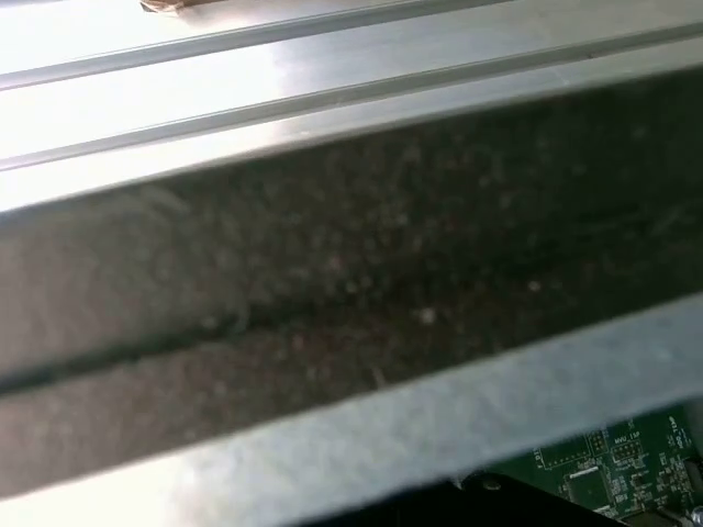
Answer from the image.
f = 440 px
Prompt: What distance is the point at (634, 507) from the camera at?
Response: 17.1 cm

Prompt: How far from the camera would you say the point at (249, 33) is?
Response: 20.7 cm

Prompt: How distant is the point at (203, 150) from the point at (249, 33)?
Response: 6.3 cm

